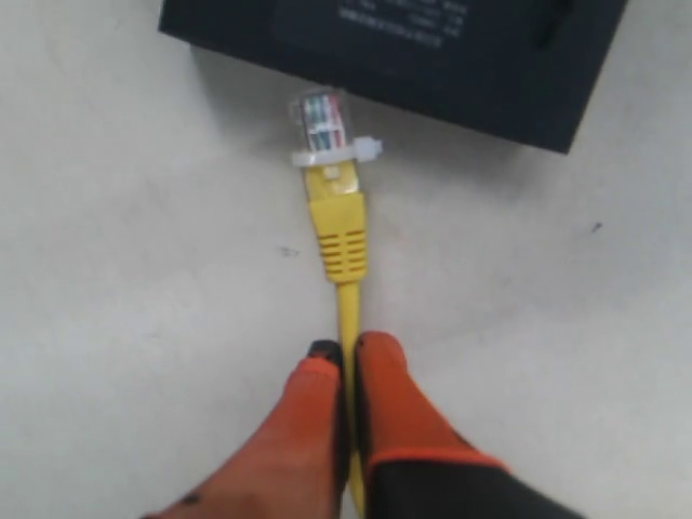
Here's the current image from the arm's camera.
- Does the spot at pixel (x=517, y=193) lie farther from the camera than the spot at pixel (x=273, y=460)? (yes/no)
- Yes.
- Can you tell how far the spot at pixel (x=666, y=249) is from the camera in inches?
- 5.7in.
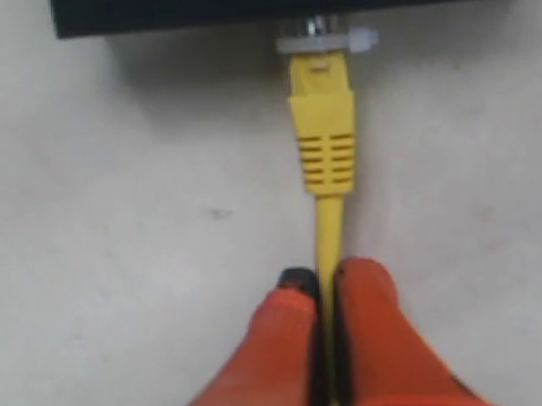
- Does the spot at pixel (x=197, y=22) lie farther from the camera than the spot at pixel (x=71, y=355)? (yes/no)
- No.
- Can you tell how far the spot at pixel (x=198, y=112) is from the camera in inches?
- 5.5in.
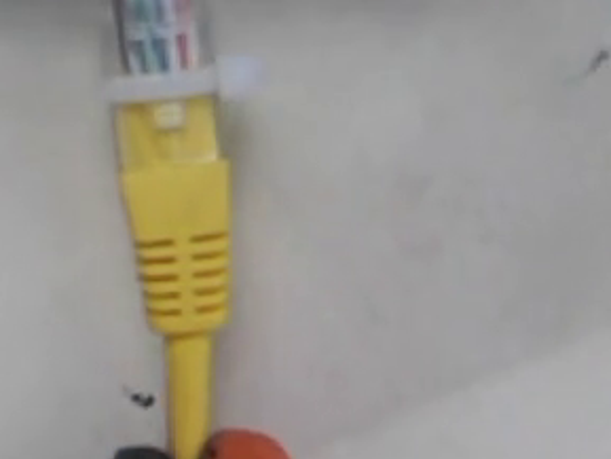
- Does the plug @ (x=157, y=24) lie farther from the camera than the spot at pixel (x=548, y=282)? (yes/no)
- No.
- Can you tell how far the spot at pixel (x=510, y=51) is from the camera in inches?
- 5.4in.
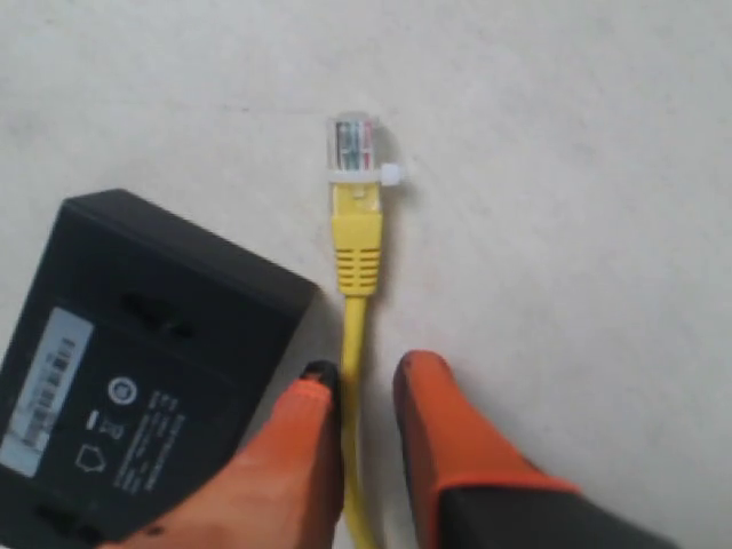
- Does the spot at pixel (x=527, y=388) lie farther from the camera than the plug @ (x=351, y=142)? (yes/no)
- Yes.
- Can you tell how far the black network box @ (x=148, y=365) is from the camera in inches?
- 4.6in.
